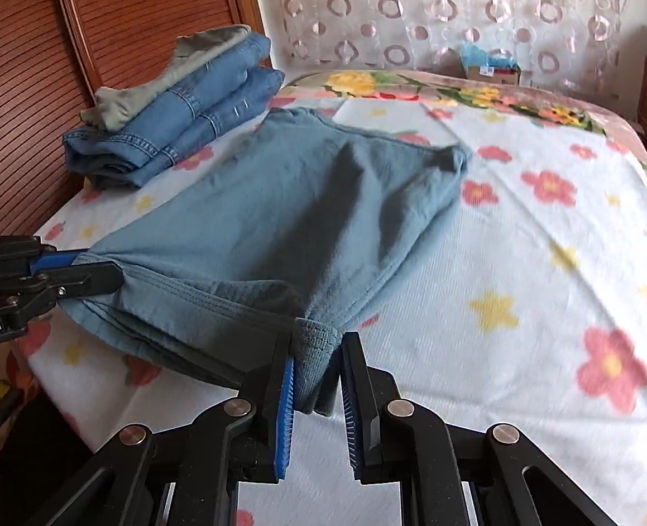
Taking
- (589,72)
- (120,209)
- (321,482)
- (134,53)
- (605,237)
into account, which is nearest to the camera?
(321,482)

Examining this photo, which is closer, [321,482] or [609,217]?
[321,482]

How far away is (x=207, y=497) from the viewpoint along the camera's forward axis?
0.051 meters

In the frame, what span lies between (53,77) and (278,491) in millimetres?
995

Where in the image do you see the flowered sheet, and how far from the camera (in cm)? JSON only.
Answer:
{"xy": [544, 266], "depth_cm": 24.3}

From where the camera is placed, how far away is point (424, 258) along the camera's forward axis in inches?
10.17

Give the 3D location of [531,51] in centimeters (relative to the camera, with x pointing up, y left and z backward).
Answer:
(119.4, -118.6, -150.5)

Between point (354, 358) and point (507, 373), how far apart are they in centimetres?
14.4

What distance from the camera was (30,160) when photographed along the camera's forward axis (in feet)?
2.068

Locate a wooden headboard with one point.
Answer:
[14, 14]

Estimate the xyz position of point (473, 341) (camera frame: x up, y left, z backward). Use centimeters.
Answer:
(-5.0, -9.7, -21.1)

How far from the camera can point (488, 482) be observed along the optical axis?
0.210ft

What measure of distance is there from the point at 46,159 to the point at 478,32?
210.9 centimetres

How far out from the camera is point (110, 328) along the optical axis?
180 millimetres

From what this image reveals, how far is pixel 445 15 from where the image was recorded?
5.206 ft

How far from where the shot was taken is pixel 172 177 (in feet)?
1.269

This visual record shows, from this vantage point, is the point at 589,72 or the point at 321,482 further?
the point at 589,72

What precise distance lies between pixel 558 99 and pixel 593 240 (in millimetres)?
1322

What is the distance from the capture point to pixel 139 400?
0.658ft
